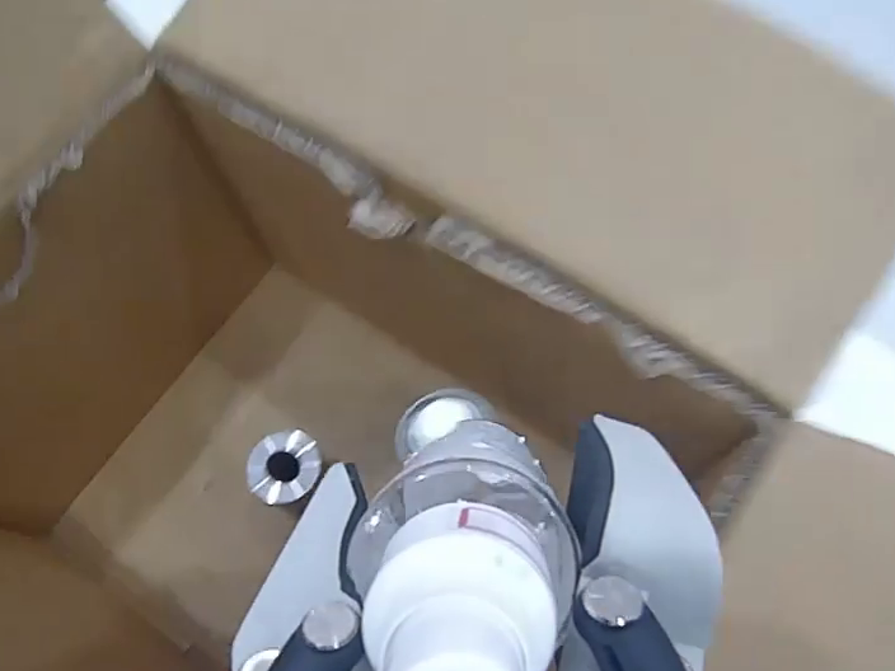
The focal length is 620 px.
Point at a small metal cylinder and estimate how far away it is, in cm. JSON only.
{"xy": [284, 468], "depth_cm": 32.9}
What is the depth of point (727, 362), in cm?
21.3
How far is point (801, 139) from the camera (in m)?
0.22
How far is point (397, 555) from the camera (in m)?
0.08
